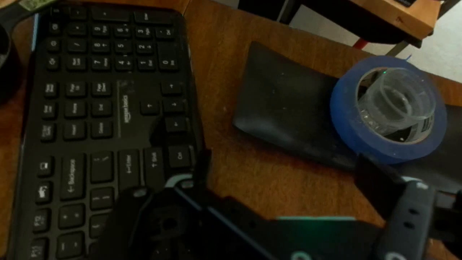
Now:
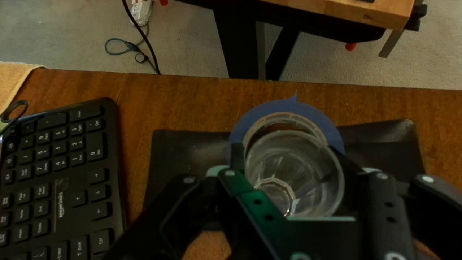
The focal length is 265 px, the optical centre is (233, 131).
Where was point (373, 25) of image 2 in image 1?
[400, 29]
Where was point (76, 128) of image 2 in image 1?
[143, 31]
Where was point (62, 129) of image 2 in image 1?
[125, 27]
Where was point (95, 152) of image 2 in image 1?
[168, 62]
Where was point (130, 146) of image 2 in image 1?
[200, 68]
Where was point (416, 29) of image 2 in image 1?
[419, 46]
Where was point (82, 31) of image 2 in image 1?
out of view
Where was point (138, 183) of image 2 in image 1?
[210, 107]
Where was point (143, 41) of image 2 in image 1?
out of view
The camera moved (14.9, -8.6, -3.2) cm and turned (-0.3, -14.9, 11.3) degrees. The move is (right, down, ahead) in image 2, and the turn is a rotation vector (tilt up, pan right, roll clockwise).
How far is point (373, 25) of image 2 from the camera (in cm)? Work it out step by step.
In image 1: (400, 29)
Lens distortion: small
Corrected for the turn = (400, 29) rotated by (0.3, 14.9, -11.3) degrees = (486, -42)
Disparity in x = 486 - 373 = 113 px
Pixels from centre = 486 - 233 = 253 px
Depth = (focal length * move right - pixels from centre * move ahead) / disparity = (265 * 14.9 - 253 * (-3.2)) / 113 = (3948.5 - (-809.6)) / 113 = 4758.1 / 113 = 42.1 cm
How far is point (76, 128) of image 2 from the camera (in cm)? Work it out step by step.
In image 1: (143, 31)
Lens distortion: small
Corrected for the turn = (143, 31) rotated by (0.3, 14.9, -11.3) degrees = (198, 47)
Disparity in x = 198 - 76 = 122 px
Pixels from centre = 198 - 233 = -35 px
Depth = (focal length * move right - pixels from centre * move ahead) / disparity = (265 * 14.9 - (-35) * (-3.2)) / 122 = (3948.5 - 112) / 122 = 3836.5 / 122 = 31.4 cm
